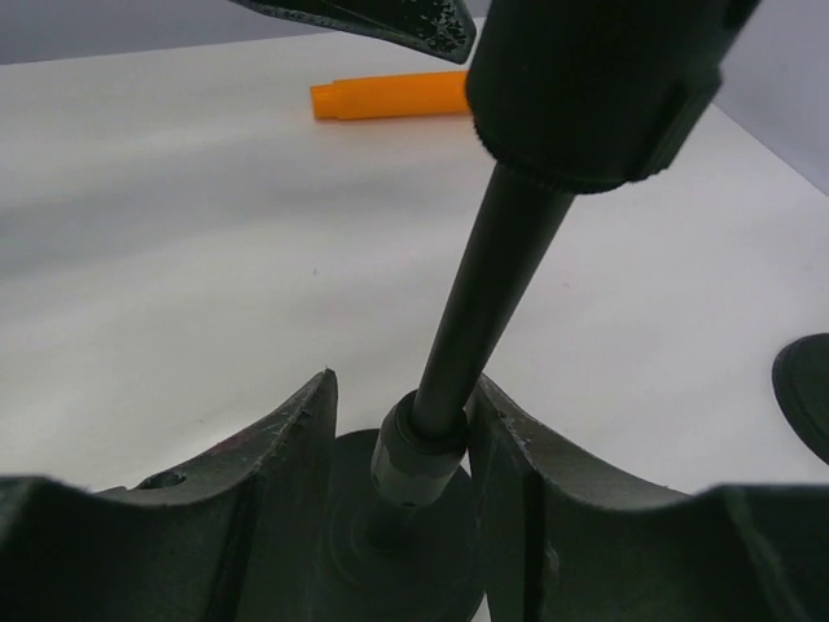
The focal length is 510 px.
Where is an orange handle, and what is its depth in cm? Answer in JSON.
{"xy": [416, 93], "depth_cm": 43.0}
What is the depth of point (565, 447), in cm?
9.2
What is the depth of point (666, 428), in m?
0.307
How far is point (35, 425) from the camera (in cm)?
25.6
